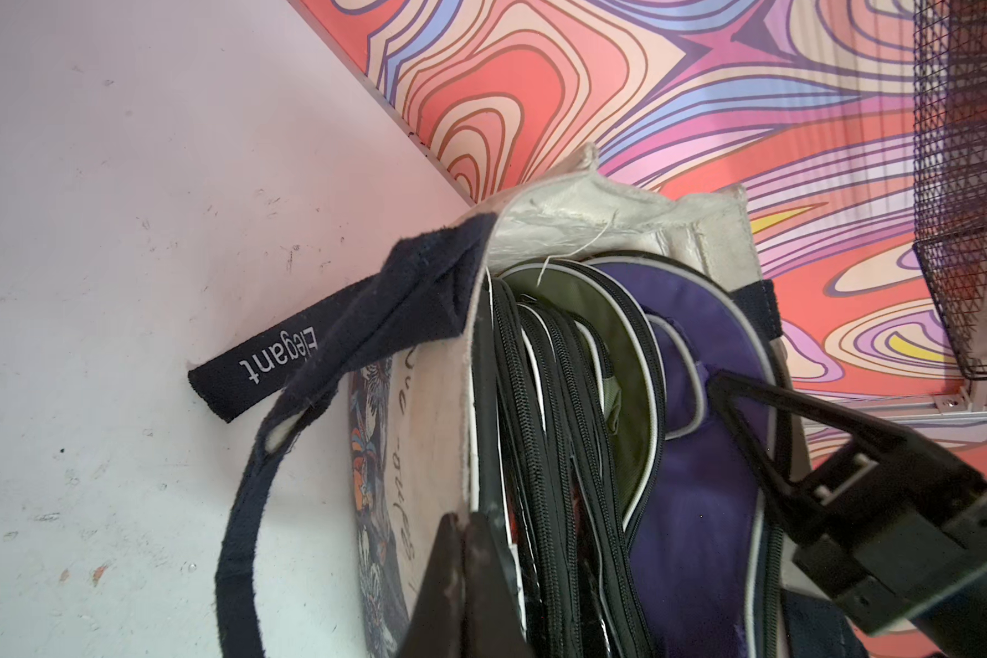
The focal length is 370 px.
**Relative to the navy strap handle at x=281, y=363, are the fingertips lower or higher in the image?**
The fingertips are lower in the image.

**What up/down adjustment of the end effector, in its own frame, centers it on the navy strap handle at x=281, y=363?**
Go 3.6 cm down.

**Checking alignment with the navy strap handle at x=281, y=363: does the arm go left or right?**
Left, that's it.

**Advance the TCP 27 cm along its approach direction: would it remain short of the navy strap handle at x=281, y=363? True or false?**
false

